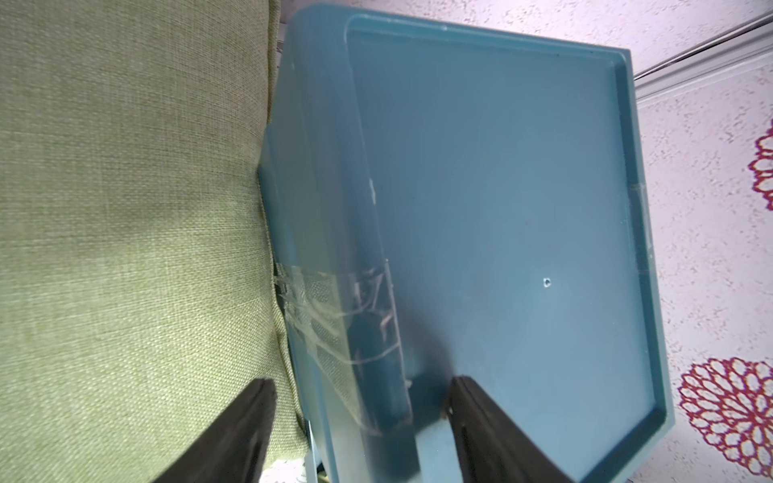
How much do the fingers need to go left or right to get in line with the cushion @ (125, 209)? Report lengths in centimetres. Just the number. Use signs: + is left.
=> 12.1
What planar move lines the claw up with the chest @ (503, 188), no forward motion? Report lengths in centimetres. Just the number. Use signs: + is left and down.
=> (-5.3, -5.7)
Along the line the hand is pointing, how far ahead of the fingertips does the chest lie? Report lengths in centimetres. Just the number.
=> 4.0
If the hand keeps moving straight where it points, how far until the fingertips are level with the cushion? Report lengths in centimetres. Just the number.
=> 6.4
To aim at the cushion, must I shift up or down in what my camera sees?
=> up
